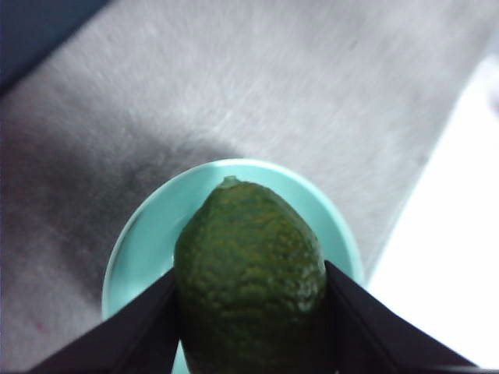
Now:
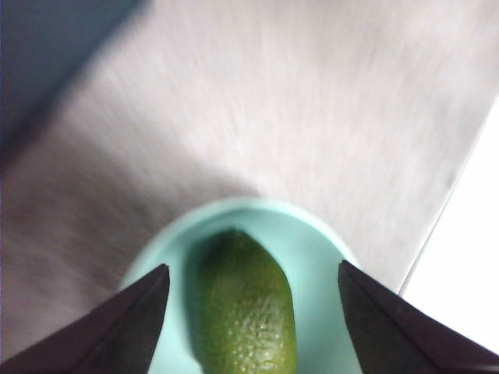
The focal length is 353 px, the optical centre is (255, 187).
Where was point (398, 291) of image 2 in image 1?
[374, 260]
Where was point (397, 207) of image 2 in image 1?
[374, 183]
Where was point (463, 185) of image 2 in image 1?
[433, 167]
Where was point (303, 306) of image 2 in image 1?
hidden
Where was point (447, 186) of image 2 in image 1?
[419, 167]
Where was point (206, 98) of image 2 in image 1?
[197, 68]
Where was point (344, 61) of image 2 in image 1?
[328, 46]
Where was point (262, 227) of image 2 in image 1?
hidden
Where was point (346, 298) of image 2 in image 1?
on the gripper
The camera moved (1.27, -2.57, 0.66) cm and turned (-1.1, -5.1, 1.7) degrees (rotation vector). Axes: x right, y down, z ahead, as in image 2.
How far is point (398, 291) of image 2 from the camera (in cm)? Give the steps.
In image 1: (374, 260)
Lens distortion: small
Without the rotation = (374, 260) rotated by (1.1, 5.1, -1.7) degrees = (412, 251)
Parallax in y = 251 − 291 = -40 px
Pixels from centre = 251 − 187 = 64 px
Depth = (focal length × move down − pixels from centre × move ahead) ÷ parallax = (353 × (-2.57) − 64 × 0.66) ÷ (-40) = (-907.21 − 42.24) ÷ (-40) = -949.45 ÷ (-40) = 23.7 cm
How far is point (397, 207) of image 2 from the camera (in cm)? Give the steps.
In image 1: (374, 183)
Lens distortion: small
Without the rotation = (374, 183) rotated by (1.1, 5.1, -1.7) degrees = (410, 172)
Parallax in y = 172 − 207 = -35 px
Pixels from centre = 172 − 187 = -15 px
Depth = (focal length × move down − pixels from centre × move ahead) ÷ parallax = (353 × (-2.57) − (-15) × 0.66) ÷ (-35) = (-907.21 − (-9.9)) ÷ (-35) = -897.31 ÷ (-35) = 25.6 cm
